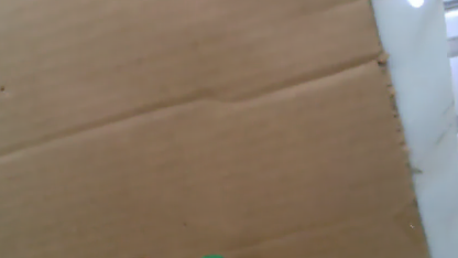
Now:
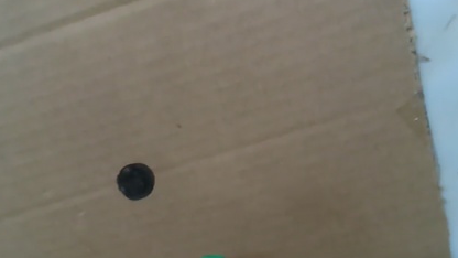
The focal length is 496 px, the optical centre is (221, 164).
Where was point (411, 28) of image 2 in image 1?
[403, 143]
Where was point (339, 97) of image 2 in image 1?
[339, 203]
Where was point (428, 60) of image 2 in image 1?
[421, 171]
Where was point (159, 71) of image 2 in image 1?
[169, 173]
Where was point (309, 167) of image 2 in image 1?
out of view
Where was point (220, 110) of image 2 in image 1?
[226, 211]
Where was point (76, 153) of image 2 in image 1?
[85, 248]
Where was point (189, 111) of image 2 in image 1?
[196, 211]
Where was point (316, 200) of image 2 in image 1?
out of view
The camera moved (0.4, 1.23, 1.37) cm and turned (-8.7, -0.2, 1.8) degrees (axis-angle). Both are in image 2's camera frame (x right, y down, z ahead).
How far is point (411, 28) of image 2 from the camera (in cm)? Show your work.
Same point in image 1: (403, 143)
Lens distortion: small
Corrected for the turn = (403, 143) rotated by (8.7, 0.2, -1.8) degrees = (407, 60)
Shift in y = 60 − 28 = 32 px
Pixels from centre = 60 − 164 = -104 px
Depth = (focal length × move down − pixels from centre × move ahead) ÷ shift = (496 × 1.23 − (-104) × 1.37) ÷ 32 = (610.08 − (-142.48)) ÷ 32 = 752.56 ÷ 32 = 23.5 cm
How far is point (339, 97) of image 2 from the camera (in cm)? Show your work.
Same point in image 1: (339, 203)
Lens distortion: small
Corrected for the turn = (339, 203) rotated by (8.7, 0.2, -1.8) degrees = (341, 124)
Shift in y = 124 − 97 = 27 px
Pixels from centre = 124 − 164 = -40 px
Depth = (focal length × move down − pixels from centre × move ahead) ÷ shift = (496 × 1.23 − (-40) × 1.37) ÷ 27 = (610.08 − (-54.8)) ÷ 27 = 664.88 ÷ 27 = 24.6 cm
